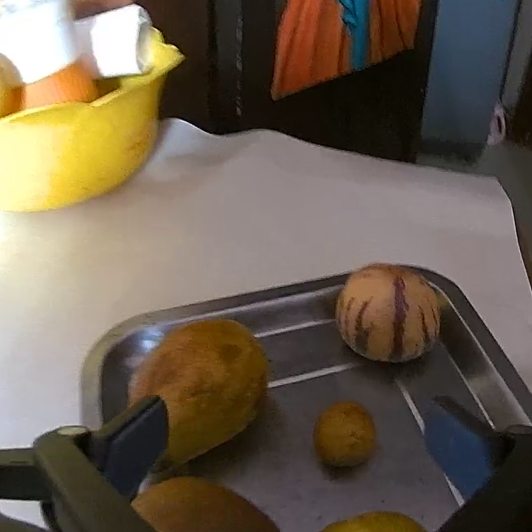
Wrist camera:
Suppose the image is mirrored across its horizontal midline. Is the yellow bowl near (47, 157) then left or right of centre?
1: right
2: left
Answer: 2
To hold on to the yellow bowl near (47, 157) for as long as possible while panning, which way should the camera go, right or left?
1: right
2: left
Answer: 2
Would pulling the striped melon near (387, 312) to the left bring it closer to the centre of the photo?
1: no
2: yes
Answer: 2
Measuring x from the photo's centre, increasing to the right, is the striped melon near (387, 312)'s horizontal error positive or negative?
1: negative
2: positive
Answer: 2
